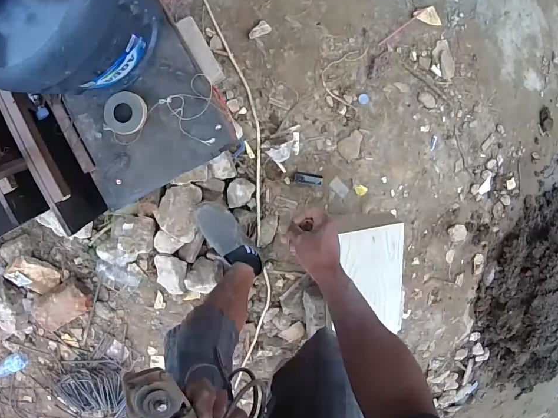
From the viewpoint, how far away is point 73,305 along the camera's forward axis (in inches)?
38.85

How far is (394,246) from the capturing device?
0.902 metres

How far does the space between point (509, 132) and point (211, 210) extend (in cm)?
113.2

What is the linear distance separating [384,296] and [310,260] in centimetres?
47.1

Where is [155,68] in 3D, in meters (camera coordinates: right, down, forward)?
(-0.249, -0.289, 0.672)

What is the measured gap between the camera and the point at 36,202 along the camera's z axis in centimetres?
69.9

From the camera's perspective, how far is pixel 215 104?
718mm

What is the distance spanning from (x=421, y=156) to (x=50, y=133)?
1.071m

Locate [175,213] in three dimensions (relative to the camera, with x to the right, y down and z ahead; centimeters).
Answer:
(-29.4, 1.6, 100.4)

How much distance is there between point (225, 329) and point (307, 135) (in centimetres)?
61.2

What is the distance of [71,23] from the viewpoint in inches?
12.96

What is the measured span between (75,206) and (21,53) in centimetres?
45.5

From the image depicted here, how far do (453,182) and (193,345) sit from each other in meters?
0.974

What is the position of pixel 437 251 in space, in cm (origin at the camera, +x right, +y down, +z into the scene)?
(56.4, 16.2, 118.8)

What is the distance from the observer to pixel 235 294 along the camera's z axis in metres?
0.842

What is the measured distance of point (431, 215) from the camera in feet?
3.784

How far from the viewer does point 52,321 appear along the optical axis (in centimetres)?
99.5

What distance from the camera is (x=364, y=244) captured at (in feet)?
2.948
